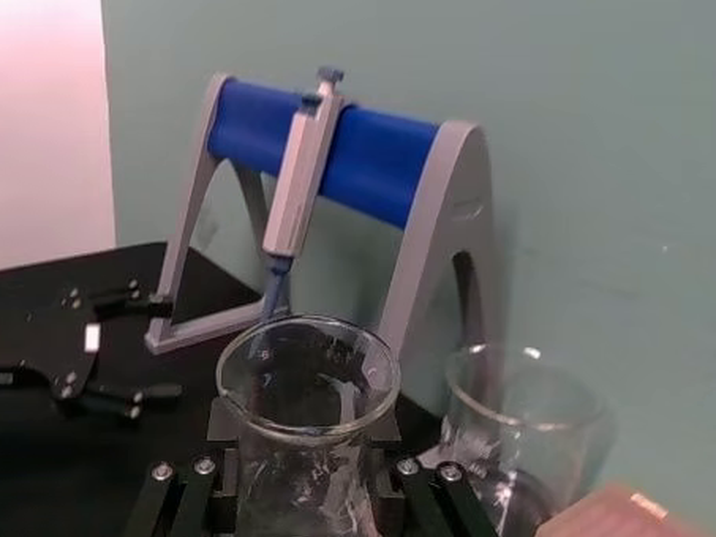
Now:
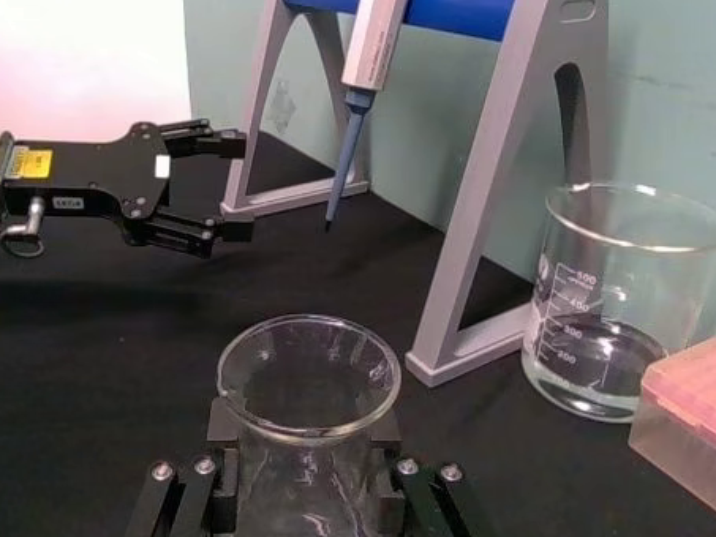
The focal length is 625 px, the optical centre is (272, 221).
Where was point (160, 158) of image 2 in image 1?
[90, 328]
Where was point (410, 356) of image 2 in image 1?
hidden
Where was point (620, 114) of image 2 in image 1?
[508, 278]
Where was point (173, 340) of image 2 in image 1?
[98, 499]
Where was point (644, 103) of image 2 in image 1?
[527, 271]
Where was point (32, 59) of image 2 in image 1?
out of view
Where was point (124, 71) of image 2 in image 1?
[47, 176]
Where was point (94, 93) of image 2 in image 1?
[16, 198]
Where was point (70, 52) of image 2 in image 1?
out of view
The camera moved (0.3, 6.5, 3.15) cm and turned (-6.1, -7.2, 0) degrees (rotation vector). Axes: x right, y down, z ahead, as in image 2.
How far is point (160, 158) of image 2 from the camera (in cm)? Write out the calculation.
In image 1: (90, 328)
Lens distortion: small
Corrected for the turn = (90, 328) rotated by (6.1, 7.2, 0) degrees = (174, 258)
Shift in y = 258 - 158 = 100 px
Pixels from centre = 258 - 221 = 37 px
Depth = (focal length * move down - pixels from centre * move ahead) / shift = (625 * 6.5 - 37 * 3.15) / 100 = (4062.5 - 116.55) / 100 = 3945.95 / 100 = 39.5 cm
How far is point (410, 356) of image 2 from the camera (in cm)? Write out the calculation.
In image 1: hidden, so can't triangulate
Depth: about 40.0 cm
